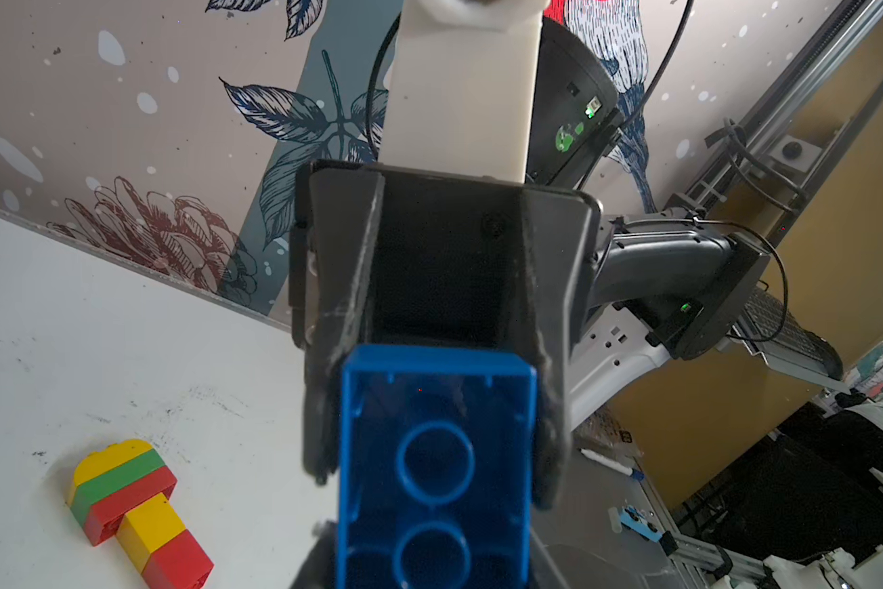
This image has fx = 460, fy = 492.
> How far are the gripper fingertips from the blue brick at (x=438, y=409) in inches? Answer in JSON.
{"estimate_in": 1.4}
